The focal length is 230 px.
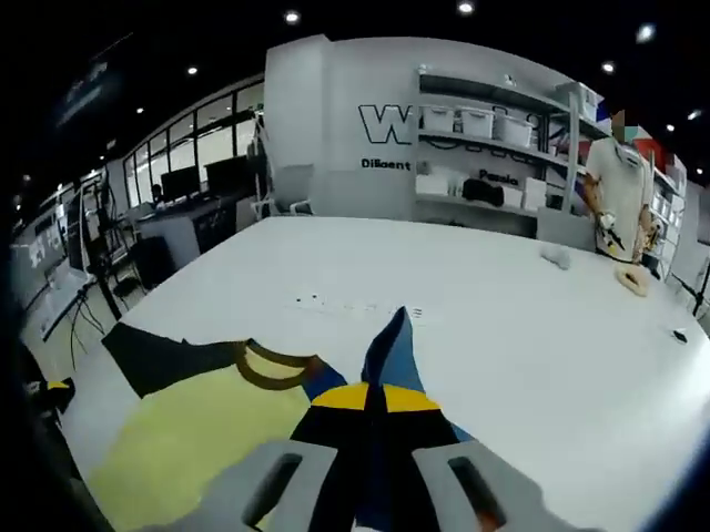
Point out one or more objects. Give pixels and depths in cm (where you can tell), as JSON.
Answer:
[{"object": "table", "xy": [499, 333], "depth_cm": 36.3}, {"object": "collar", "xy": [272, 371], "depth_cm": 28.9}, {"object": "blue sleeve", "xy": [391, 341], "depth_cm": 14.2}, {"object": "beige ring", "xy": [632, 279]}]

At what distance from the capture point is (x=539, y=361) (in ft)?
0.959

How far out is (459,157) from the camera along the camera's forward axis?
82.12 inches

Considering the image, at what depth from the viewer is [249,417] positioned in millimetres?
222

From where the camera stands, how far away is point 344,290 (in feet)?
1.579

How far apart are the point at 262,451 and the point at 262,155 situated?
2633 millimetres

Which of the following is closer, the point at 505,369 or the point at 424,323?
the point at 505,369

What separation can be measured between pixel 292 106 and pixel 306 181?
0.929 meters

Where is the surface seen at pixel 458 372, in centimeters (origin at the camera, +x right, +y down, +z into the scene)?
(12.8, 13.5, 29.6)

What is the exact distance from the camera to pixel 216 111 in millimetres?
2469

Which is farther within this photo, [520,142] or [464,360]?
[520,142]

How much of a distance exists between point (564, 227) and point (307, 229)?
3.783ft

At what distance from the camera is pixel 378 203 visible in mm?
1255

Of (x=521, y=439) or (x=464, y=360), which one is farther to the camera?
(x=464, y=360)

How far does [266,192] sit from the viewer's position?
2.222 metres

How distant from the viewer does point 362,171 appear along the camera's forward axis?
119.8 cm

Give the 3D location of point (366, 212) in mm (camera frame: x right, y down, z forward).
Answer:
(-10, -367, 1279)

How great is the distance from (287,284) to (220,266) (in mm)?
267
